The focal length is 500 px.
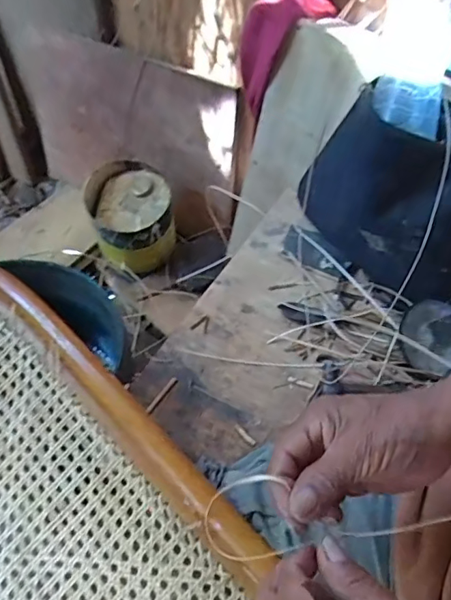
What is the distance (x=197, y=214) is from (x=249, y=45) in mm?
454

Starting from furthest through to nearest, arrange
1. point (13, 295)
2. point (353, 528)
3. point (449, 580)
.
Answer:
point (13, 295)
point (353, 528)
point (449, 580)

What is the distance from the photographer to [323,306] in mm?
619

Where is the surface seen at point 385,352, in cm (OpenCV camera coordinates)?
(18.8, 6.2, 57.7)

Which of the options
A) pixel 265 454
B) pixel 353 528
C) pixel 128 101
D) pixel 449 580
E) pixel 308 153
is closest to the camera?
pixel 449 580

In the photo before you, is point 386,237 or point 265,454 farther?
point 386,237

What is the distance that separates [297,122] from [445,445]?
0.53 meters

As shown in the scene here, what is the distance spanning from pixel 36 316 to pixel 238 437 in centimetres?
25.2

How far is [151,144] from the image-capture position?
1.06 m

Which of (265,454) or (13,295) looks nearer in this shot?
(265,454)

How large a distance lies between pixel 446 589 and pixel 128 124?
98.9 centimetres

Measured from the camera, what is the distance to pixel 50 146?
4.032 feet

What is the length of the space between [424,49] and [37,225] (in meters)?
0.89

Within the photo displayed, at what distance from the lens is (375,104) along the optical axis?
538mm

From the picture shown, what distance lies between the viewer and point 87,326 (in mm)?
813

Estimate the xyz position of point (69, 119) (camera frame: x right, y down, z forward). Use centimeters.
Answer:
(-33.7, -38.9, 112.8)

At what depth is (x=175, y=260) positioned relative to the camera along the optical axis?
104.0 centimetres

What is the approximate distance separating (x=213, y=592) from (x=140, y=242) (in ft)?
2.25

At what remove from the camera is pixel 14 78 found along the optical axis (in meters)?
1.25

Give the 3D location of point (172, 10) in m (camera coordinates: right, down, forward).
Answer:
(-0.088, -0.491, 0.892)

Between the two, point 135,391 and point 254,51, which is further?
point 254,51

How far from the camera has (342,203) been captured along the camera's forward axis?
58.5cm

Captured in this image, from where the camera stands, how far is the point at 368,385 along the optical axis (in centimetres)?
56.8
